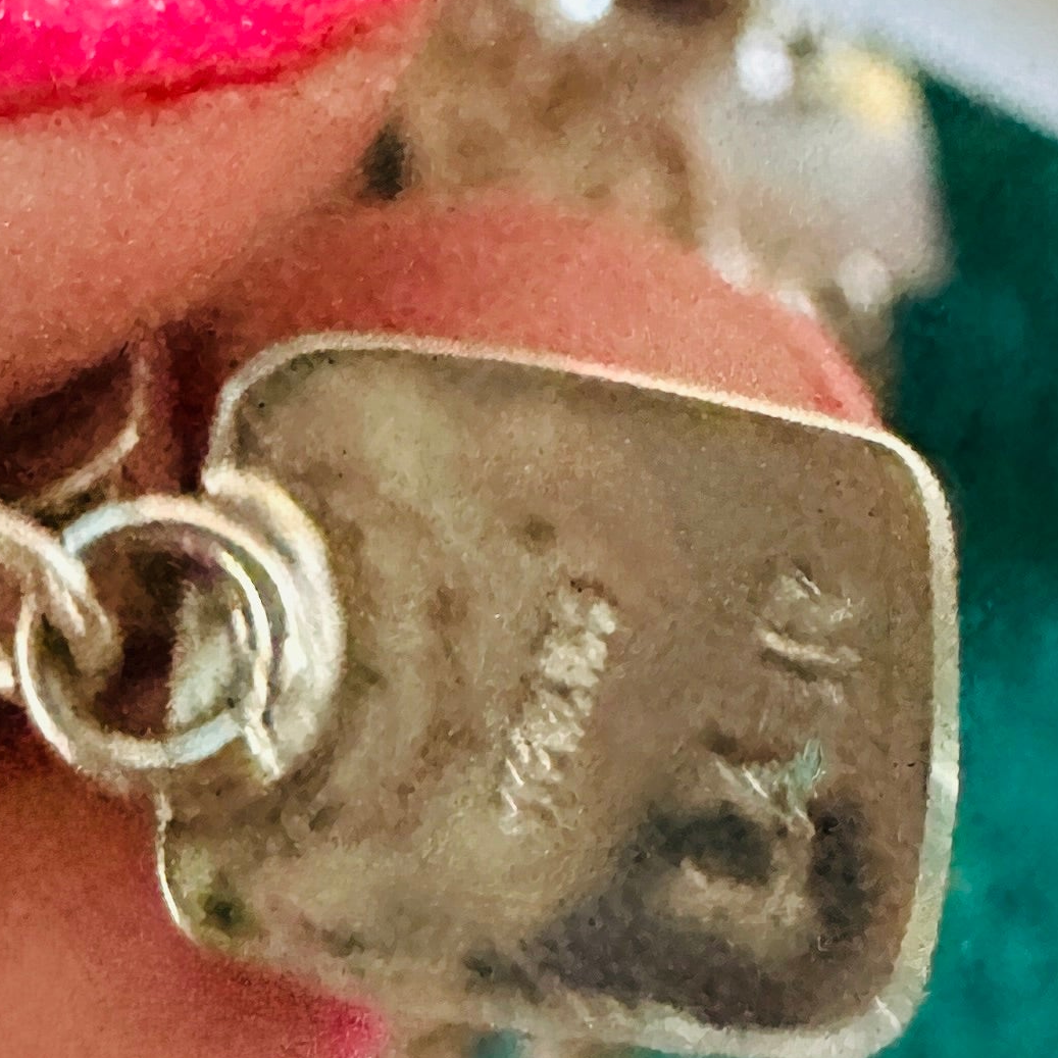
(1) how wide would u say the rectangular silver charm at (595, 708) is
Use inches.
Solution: The width of the rectangular silver charm at (595, 708) is 0.5 inches.
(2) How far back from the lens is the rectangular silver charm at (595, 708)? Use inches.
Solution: The rectangular silver charm at (595, 708) appears at a camera distance of 3.5 inches.
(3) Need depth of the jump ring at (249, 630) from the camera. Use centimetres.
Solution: The estimated depth of the jump ring at (249, 630) from the camera is 8.8 centimetres.
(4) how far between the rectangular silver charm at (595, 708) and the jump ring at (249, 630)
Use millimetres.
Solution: A string stretched from the rectangular silver charm at (595, 708) to the jump ring at (249, 630) would measure 6 millimetres.
